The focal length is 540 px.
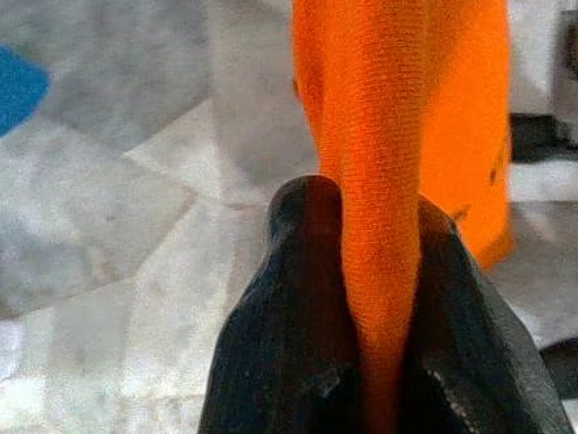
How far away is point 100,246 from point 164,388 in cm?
23.0

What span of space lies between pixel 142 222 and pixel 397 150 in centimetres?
77.8

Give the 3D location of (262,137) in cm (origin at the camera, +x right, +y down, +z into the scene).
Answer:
(-3.9, -11.8, 78.2)

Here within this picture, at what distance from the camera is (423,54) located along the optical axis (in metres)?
0.06

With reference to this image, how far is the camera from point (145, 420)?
0.76 metres

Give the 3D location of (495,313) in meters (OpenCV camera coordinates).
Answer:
(0.025, 0.012, 0.063)

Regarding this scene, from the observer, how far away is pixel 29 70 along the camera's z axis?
82.1cm

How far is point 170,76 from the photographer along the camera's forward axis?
83.6cm

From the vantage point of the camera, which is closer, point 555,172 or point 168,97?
point 555,172

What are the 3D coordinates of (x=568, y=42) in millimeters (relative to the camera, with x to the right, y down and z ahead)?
(208, -129, 374)

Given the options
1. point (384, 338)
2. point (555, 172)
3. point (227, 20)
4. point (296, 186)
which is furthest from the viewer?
point (227, 20)

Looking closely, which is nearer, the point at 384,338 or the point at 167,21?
the point at 384,338

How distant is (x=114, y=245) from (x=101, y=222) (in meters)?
0.04

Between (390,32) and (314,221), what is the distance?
0.089ft

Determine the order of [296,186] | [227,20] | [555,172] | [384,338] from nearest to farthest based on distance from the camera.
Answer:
1. [384,338]
2. [296,186]
3. [555,172]
4. [227,20]

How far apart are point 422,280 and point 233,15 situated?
836 millimetres

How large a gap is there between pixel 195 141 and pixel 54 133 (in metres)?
0.25

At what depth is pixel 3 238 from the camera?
86.8cm

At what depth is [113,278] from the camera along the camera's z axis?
80.5 cm

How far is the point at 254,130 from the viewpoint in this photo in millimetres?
786

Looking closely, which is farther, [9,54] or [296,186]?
[9,54]

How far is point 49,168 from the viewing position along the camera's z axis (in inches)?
34.04

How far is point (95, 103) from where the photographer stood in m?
0.86
